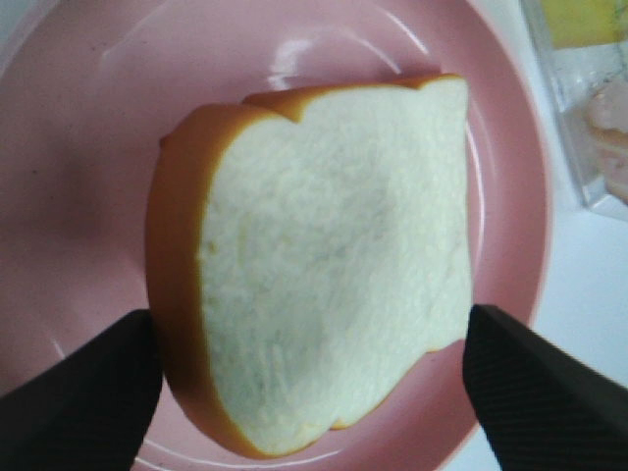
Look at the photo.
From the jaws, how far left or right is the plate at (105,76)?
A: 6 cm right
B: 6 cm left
B
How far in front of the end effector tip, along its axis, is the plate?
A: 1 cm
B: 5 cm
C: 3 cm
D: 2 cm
B
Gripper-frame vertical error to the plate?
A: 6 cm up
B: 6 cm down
A
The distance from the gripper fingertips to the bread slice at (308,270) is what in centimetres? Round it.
2 cm.
